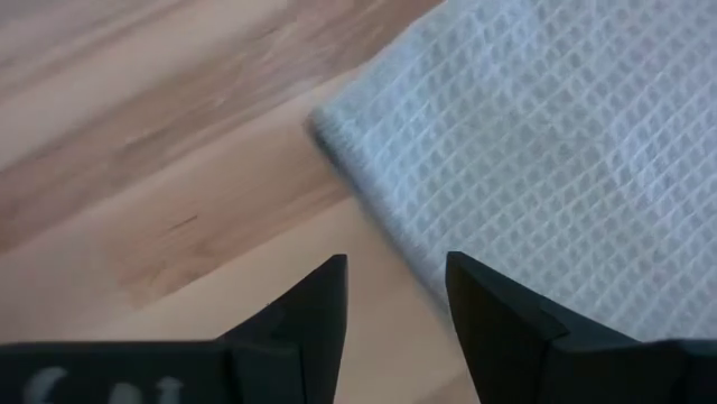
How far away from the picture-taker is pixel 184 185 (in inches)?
5.61

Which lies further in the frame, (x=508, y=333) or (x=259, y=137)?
(x=259, y=137)

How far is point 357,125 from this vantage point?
0.145 meters

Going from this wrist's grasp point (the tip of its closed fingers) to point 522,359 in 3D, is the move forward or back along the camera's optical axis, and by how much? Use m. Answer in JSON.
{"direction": "back", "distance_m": 0.045}

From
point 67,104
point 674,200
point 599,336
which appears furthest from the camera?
point 674,200

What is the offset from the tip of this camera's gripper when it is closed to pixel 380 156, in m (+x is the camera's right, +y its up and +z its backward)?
(-0.003, 0.039, -0.037)

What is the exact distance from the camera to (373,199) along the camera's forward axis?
0.148 metres

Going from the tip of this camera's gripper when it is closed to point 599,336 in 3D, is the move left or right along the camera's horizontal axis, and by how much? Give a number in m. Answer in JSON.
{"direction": "right", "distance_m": 0.029}

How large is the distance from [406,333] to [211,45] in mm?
140

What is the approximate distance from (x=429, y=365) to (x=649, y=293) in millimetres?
104

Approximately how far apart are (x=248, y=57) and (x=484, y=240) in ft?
0.397

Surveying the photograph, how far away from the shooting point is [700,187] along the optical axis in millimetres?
158

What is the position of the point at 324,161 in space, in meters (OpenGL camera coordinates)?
(-0.015, 0.018, -0.146)

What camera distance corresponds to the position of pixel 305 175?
0.146 m

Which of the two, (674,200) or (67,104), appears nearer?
(67,104)

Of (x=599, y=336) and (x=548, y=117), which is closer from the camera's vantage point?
(x=599, y=336)

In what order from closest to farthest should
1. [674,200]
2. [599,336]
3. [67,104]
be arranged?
[599,336] < [67,104] < [674,200]

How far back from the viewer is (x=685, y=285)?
0.161 m

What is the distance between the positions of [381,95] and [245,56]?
55mm

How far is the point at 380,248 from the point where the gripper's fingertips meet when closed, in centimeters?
4.1

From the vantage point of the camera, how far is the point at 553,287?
0.157 m

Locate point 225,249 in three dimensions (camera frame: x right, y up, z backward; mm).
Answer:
(-55, -17, -146)

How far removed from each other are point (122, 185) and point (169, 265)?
0.118 feet

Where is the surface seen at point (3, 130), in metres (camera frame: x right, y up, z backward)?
(-0.136, 0.029, -0.136)

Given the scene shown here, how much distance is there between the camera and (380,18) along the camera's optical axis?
5.63 inches

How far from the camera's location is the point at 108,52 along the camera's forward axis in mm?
137

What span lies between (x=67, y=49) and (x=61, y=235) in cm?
7.1
